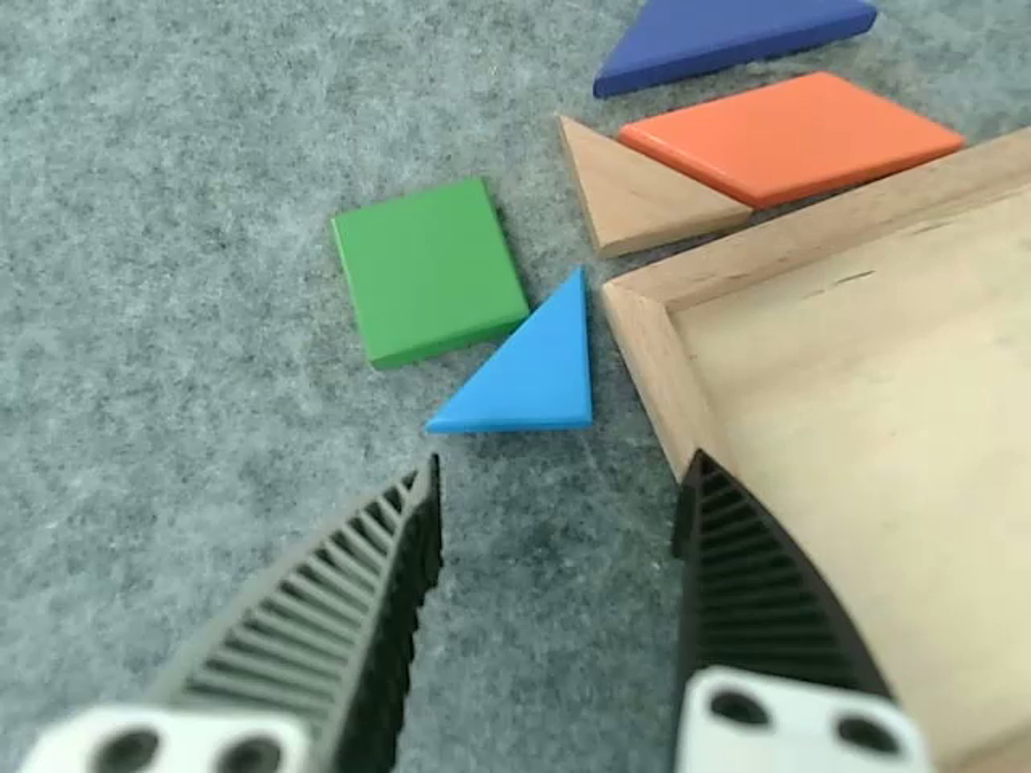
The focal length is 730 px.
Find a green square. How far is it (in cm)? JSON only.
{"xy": [429, 269], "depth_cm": 14.1}
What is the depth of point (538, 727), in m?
0.131
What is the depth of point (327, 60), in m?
0.160
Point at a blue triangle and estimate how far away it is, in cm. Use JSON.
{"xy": [529, 379], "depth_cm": 13.1}
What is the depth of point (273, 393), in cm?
14.0
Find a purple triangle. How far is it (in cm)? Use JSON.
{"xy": [733, 31], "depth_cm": 16.1}
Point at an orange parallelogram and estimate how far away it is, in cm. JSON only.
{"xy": [790, 137], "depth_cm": 15.3}
